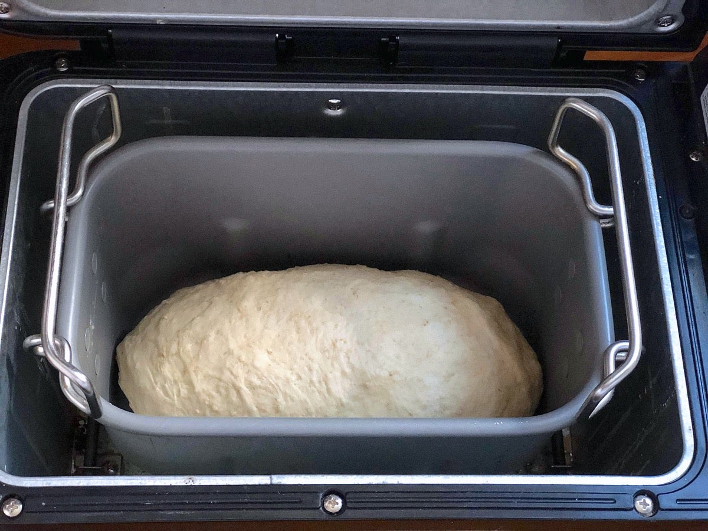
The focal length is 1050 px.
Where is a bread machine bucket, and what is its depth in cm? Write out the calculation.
Position in the image: (335, 222)
Opposite edges: (50, 272), (632, 281)
Size in pixels = √((632 − 50)² + (281 − 272)²) = 582 px
Physical size ≈ 25.7 cm
Distance from the camera = focal length × physical size ÷ size in pixels = 1050 × 25.7 ÷ 582 = 46.4 cm
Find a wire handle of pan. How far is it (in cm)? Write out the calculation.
Position in the image: (59, 209)
Opposite edges: (71, 402), (85, 93)
Size in pixels = √((85 − 71)² + (402 − 93)²) = 309 px
Physical size ≈ 11.7 cm
Distance from the camera = focal length × physical size ÷ size in pixels = 1050 × 11.7 ÷ 309 = 39.8 cm
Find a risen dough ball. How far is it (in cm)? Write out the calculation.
Position in the image: (330, 350)
Opposite edges: (117, 347), (531, 350)
Size in pixels = √((531 − 117)² + (350 − 347)²) = 414 px
Physical size ≈ 18.0 cm
Distance from the camera = focal length × physical size ÷ size in pixels = 1050 × 18.0 ÷ 414 = 45.7 cm
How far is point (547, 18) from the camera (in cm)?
44.8
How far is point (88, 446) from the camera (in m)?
0.467
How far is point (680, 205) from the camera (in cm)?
43.5
